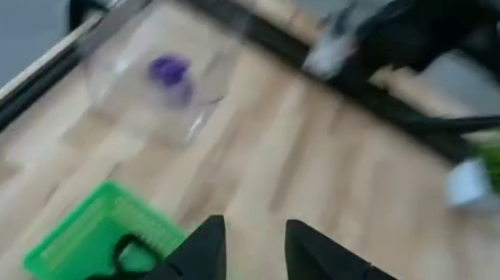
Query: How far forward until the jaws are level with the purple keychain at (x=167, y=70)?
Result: 43.8 cm
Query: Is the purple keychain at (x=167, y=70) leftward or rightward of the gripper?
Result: Left
